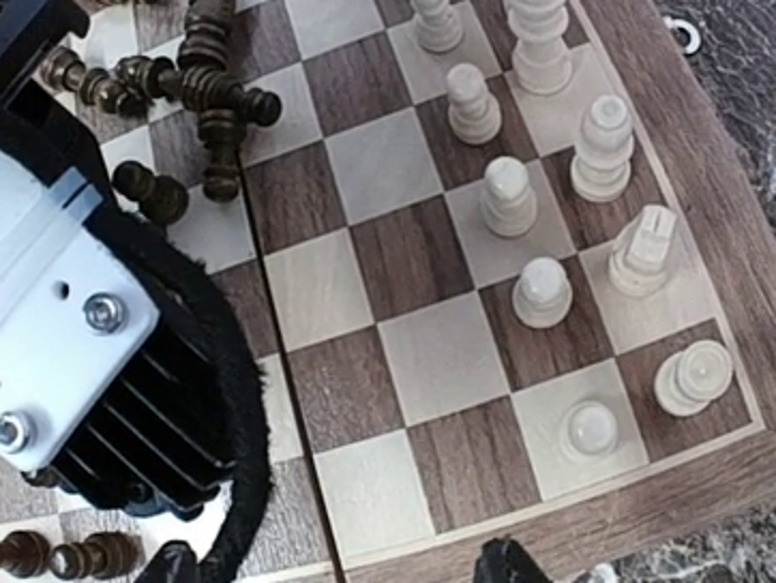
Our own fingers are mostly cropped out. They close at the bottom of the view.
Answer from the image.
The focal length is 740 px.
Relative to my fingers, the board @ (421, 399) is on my right.
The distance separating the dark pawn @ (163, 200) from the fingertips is 158 millimetres.
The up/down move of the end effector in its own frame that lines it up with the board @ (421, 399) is 45 millimetres down.
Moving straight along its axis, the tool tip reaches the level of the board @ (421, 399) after 91 millimetres.
